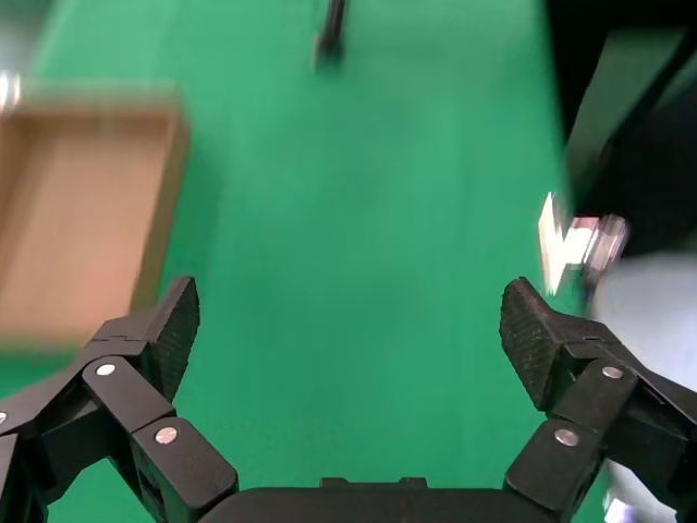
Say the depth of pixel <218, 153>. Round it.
19in.

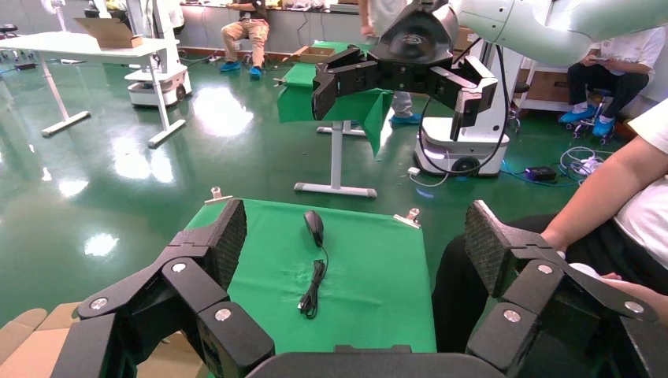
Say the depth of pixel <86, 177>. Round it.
90in.

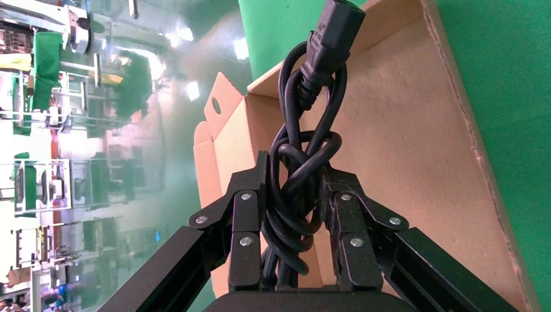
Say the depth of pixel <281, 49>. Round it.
13in.

